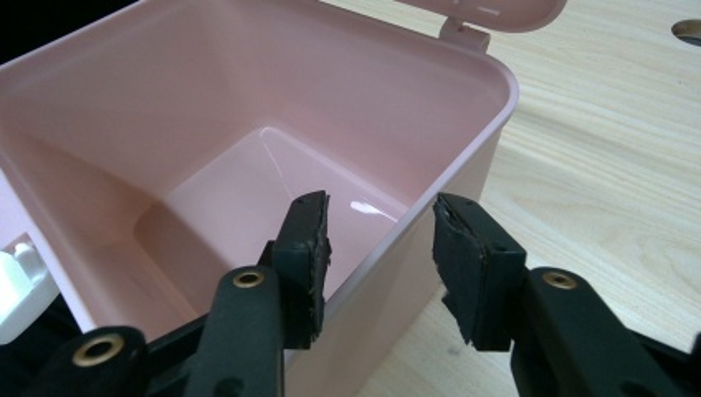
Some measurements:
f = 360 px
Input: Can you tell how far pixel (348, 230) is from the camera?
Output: approx. 0.247 m
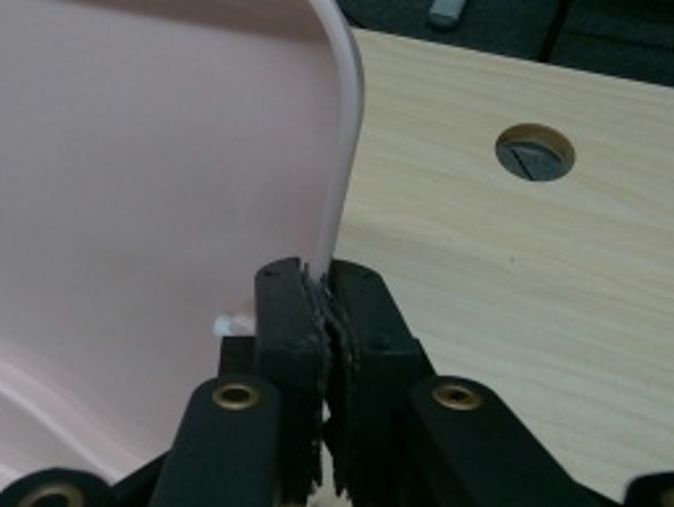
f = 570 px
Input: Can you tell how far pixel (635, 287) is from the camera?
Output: approx. 0.341 m
